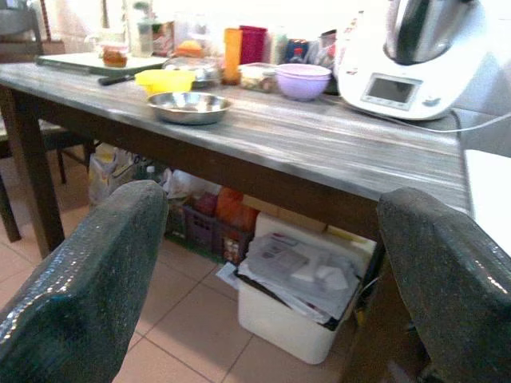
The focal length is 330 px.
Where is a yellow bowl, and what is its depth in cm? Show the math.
Position in the image: (156, 80)
Edge pixels: (138, 83), (194, 77)
Size in the image = √((194 - 138)² + (83 - 77)²) = 56 px
Physical size ≈ 12.0 cm
Distance = focal length × physical size / size in the image = 330 × 12.0 / 56 = 70.7 cm
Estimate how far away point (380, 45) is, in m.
0.81
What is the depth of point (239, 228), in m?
1.23
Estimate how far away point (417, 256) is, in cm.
8.0
